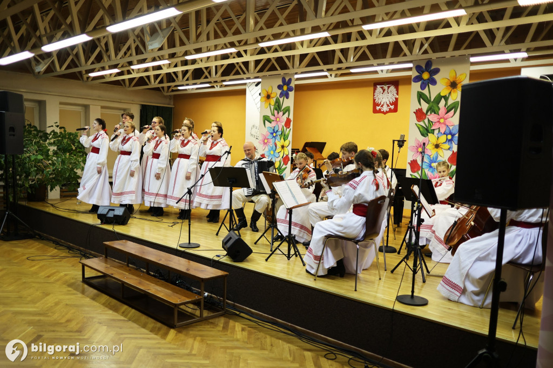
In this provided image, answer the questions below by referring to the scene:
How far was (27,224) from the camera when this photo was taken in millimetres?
7672

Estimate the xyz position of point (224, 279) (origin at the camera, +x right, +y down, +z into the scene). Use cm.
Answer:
(-49, 91, 402)

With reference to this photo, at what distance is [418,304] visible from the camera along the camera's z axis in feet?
10.8

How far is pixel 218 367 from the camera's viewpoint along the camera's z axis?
3082 millimetres

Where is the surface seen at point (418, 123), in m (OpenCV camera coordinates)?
(2.57, -1.09, 7.66)

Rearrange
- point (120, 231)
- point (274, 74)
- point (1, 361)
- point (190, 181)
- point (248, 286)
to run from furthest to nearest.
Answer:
1. point (274, 74)
2. point (190, 181)
3. point (120, 231)
4. point (248, 286)
5. point (1, 361)

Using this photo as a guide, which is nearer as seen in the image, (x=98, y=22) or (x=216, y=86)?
(x=98, y=22)

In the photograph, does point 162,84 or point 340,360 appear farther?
point 162,84

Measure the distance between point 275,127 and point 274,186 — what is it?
561cm

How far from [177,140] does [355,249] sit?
4.15m

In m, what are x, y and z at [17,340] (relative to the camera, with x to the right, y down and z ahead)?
(-2.03, 1.23, 3.33)

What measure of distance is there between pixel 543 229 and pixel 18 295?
15.7ft

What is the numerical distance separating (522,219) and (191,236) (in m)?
3.88

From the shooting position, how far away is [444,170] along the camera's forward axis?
5.57 metres

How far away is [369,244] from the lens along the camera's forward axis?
405 cm

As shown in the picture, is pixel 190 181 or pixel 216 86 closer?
pixel 190 181

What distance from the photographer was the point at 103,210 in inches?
243

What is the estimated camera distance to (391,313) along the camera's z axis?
3.20 metres

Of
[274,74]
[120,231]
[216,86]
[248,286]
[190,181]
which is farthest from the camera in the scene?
[216,86]

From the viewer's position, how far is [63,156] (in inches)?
320

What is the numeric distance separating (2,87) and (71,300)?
832 centimetres

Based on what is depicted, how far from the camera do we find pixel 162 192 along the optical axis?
718 cm

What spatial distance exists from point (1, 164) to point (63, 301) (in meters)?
4.39
